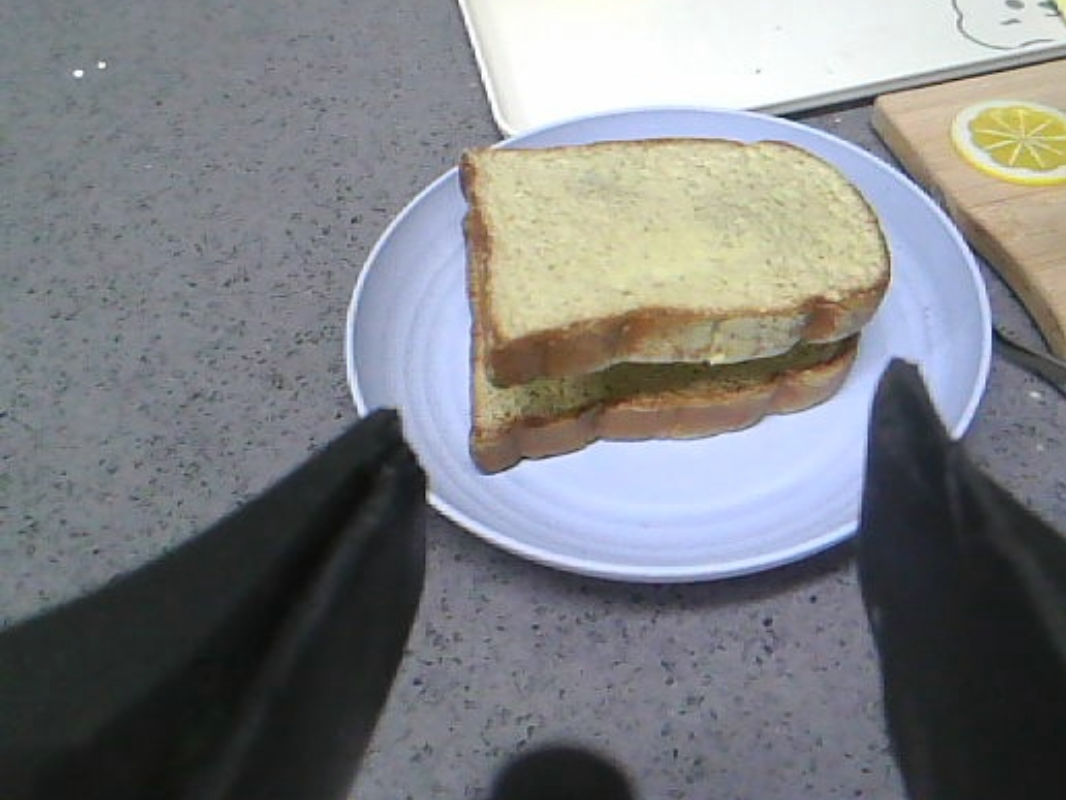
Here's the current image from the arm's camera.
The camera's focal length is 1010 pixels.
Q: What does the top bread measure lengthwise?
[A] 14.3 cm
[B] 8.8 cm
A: [A] 14.3 cm
